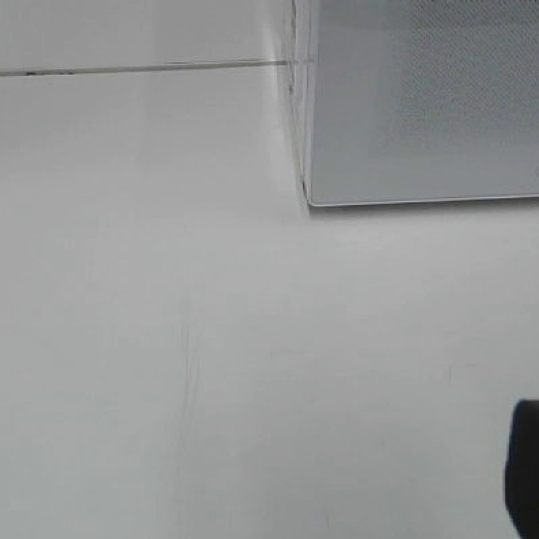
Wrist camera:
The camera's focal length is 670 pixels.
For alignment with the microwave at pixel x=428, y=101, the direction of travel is right.
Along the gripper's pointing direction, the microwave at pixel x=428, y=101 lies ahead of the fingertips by 38.0 cm.
